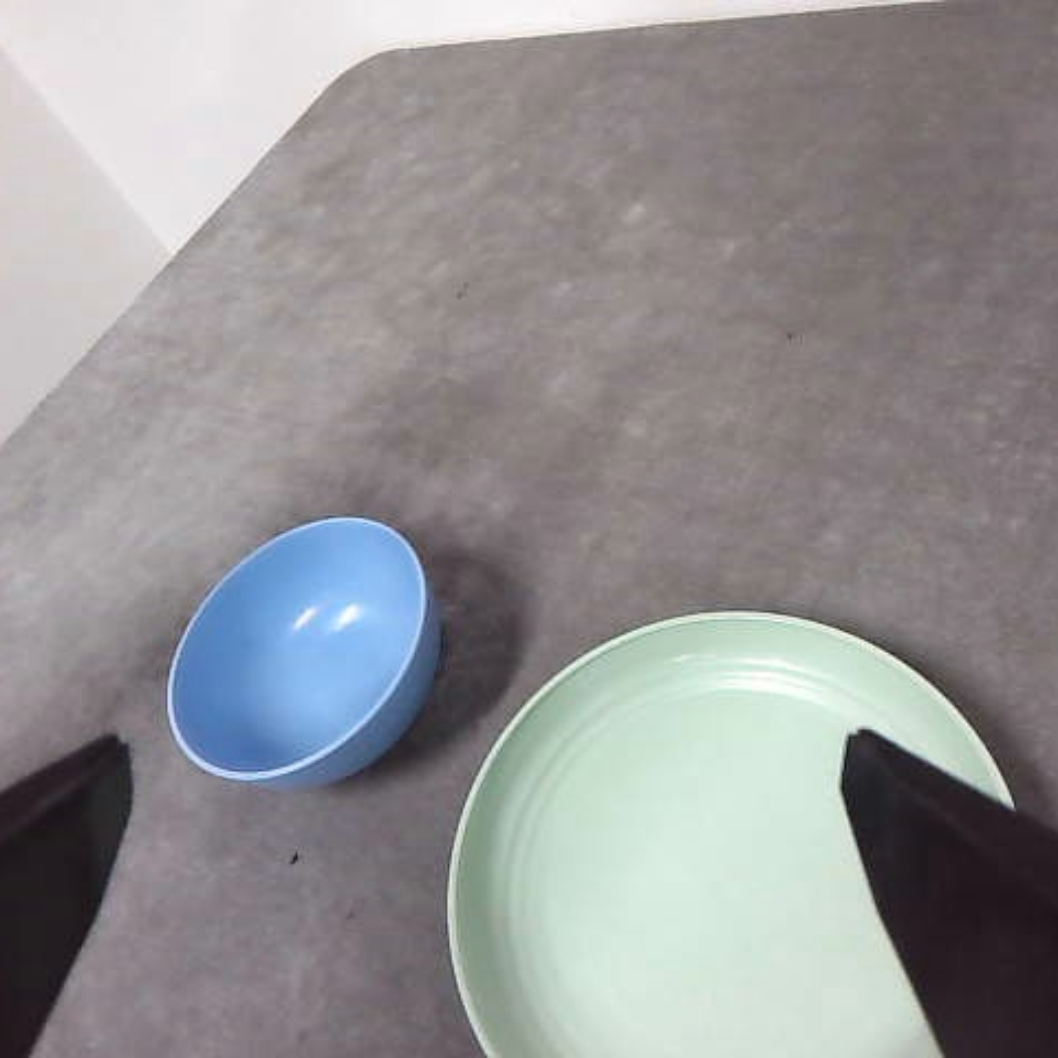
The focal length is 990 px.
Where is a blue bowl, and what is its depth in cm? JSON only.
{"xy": [309, 651], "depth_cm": 51.0}
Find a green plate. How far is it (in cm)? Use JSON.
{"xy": [657, 882], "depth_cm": 36.9}
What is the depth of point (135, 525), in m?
0.650
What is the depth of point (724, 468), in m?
0.477
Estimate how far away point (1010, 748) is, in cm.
35.1
